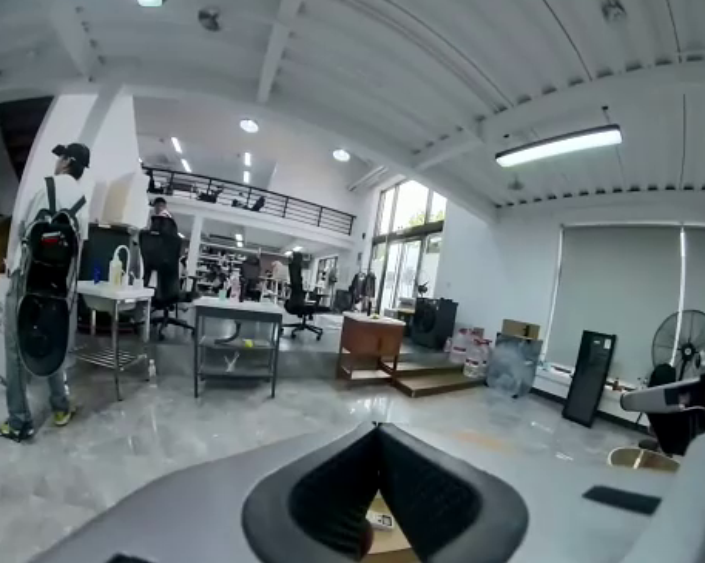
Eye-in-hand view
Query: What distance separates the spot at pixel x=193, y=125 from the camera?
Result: 535 centimeters.
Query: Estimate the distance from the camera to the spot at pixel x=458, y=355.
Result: 320 centimeters.
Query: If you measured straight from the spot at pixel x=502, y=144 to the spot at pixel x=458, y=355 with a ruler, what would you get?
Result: 287 centimeters.
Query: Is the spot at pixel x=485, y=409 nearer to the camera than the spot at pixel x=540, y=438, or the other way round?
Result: The spot at pixel x=540, y=438.
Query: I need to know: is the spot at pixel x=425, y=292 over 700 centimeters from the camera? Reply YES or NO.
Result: NO.
